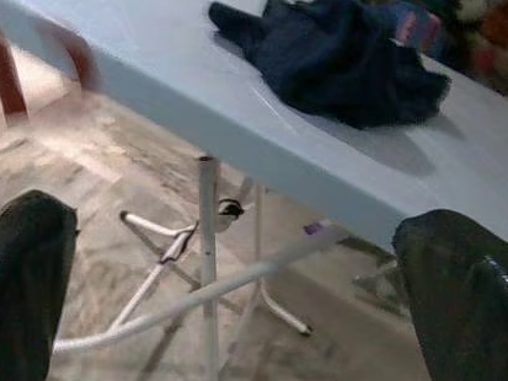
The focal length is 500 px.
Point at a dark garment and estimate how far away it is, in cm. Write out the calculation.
Location: (326, 55)
Edge pixels: (286, 102), (366, 9)
Span in the image = sqrt((366 - 286)^2 + (102 - 9)^2) = 123 px
Real span ≈ 10.3 cm
Depth = focal length * real span / span in the image = 500 * 10.3 / 123 = 41.9 cm
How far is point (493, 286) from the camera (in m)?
0.07
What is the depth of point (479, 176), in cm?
49.0
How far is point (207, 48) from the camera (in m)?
0.49
